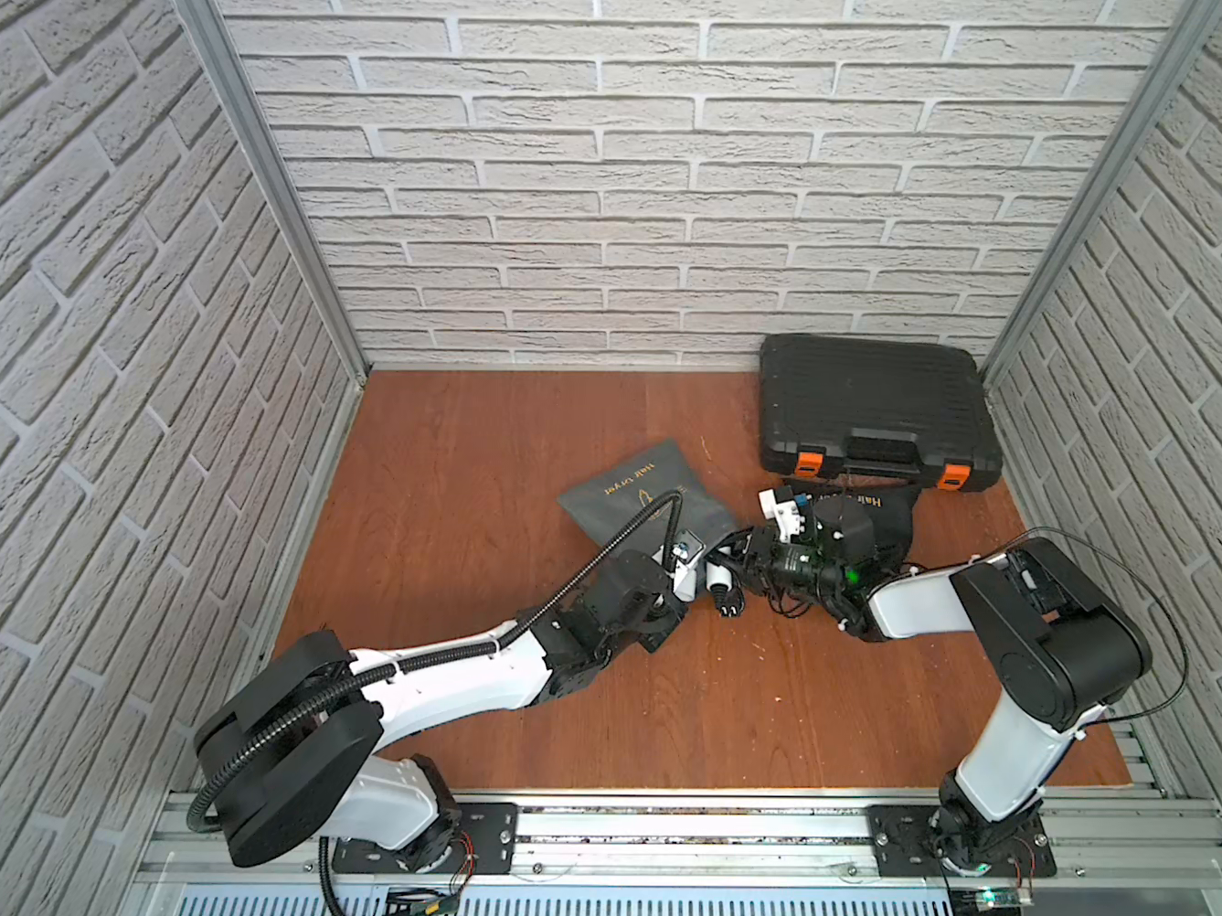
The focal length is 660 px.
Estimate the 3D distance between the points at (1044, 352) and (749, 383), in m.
0.495
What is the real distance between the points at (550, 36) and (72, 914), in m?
1.081
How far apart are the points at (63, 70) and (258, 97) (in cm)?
29.6
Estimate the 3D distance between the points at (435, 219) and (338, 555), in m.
0.534
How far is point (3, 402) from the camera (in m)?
0.560
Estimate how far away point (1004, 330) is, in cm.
118.6
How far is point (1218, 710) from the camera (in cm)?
77.4
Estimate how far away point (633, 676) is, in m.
0.873
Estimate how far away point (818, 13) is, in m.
0.803
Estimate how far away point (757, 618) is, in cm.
92.7
